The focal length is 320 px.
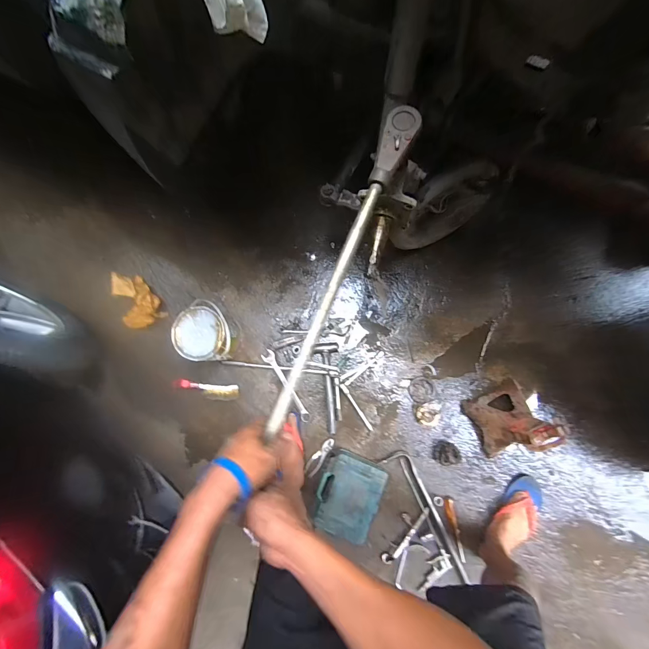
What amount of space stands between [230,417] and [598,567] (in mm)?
1215

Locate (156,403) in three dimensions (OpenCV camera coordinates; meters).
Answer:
(-0.582, 0.274, 1.126)

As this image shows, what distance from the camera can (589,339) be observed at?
1.08 metres

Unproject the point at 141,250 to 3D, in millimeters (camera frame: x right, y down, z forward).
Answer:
(-688, -277, 1218)

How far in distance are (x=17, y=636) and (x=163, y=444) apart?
2.416ft

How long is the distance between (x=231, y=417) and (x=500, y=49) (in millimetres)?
1148

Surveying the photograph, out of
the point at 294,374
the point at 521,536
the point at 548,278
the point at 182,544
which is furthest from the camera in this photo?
the point at 548,278

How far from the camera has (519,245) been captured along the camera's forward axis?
1.07 metres

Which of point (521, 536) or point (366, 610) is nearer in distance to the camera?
point (366, 610)

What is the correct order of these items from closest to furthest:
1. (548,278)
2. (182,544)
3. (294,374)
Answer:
(182,544), (294,374), (548,278)

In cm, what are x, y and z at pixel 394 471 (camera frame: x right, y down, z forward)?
(22.6, 47.7, 105.2)

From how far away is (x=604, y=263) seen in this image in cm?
105.2

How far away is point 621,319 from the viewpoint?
3.459ft

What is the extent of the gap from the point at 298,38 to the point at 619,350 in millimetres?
1352

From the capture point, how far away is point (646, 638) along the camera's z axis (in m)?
0.93

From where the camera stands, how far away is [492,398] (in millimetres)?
1025

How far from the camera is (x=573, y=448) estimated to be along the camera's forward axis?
1.00 m

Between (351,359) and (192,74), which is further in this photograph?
(351,359)

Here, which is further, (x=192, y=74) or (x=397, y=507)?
(x=397, y=507)

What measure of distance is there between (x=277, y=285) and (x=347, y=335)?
30.9 cm

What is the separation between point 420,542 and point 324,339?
701 mm

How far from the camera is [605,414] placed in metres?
1.05

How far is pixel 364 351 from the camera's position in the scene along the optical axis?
1.11 m
